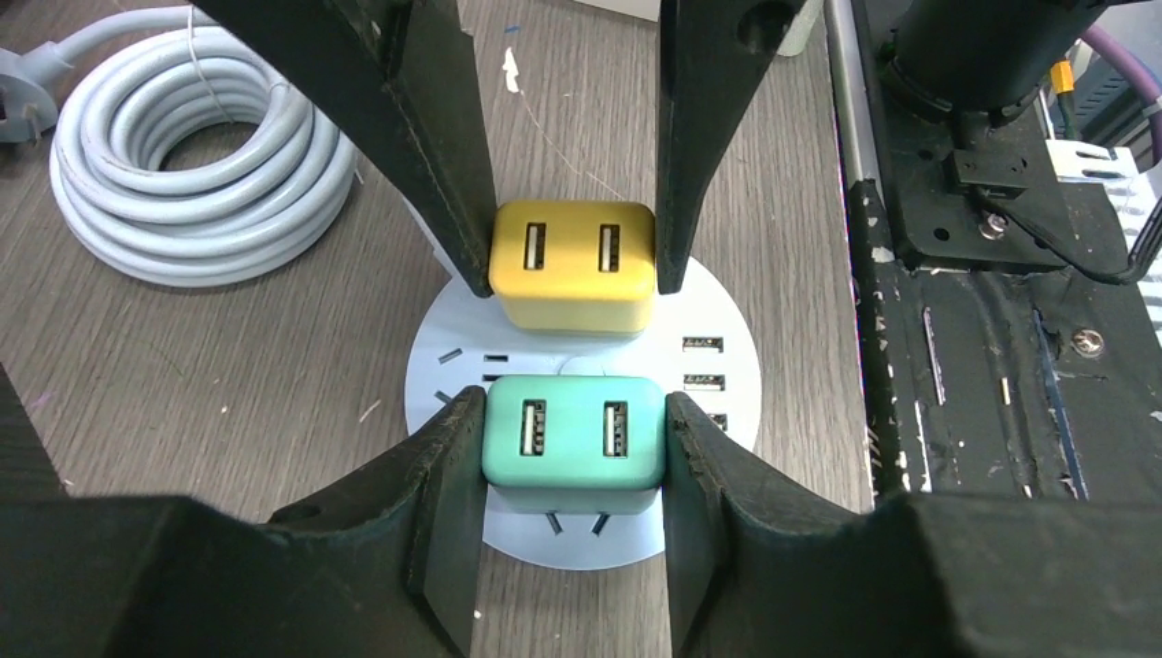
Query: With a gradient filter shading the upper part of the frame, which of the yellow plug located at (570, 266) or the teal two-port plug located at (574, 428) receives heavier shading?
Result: The yellow plug
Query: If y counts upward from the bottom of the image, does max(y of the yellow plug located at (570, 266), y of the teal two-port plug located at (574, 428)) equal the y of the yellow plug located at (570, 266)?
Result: Yes
